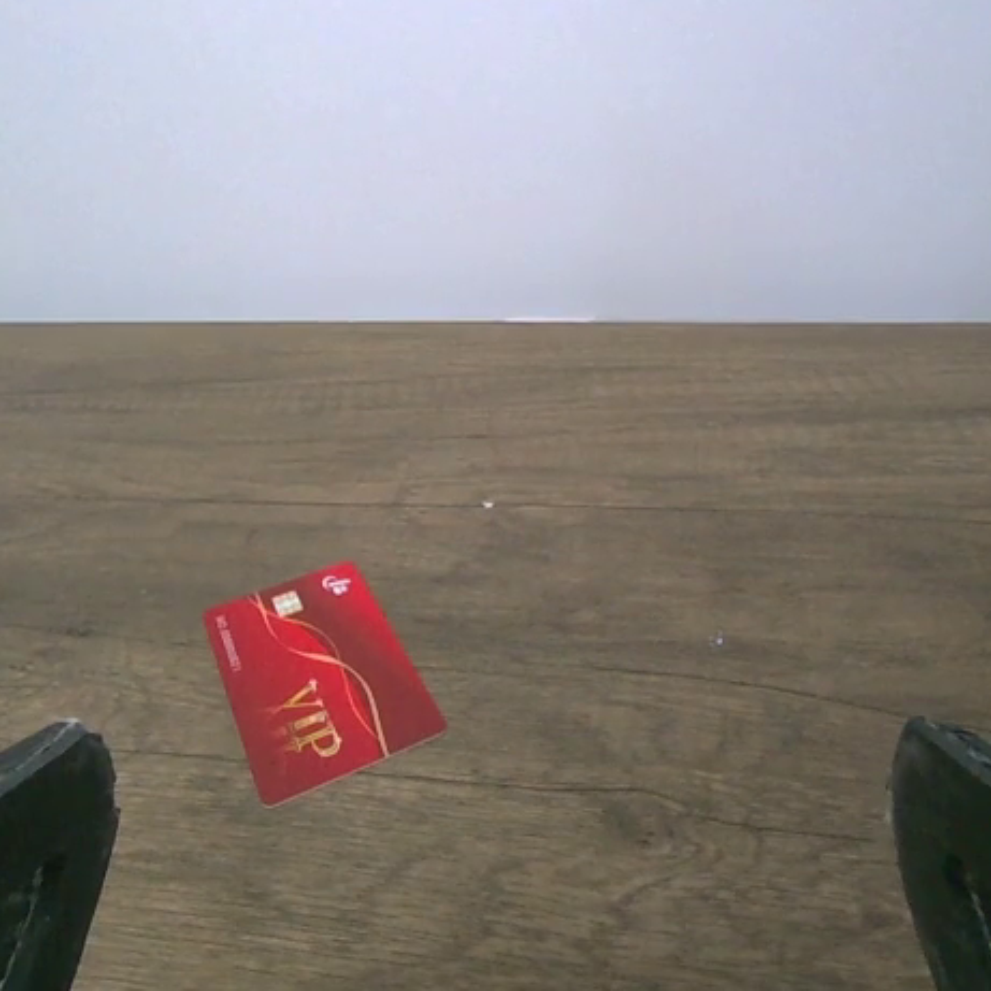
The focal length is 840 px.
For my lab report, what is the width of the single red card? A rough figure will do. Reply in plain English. Roughly 54mm.
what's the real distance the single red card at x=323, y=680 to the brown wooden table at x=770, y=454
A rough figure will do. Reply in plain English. Close to 203mm.
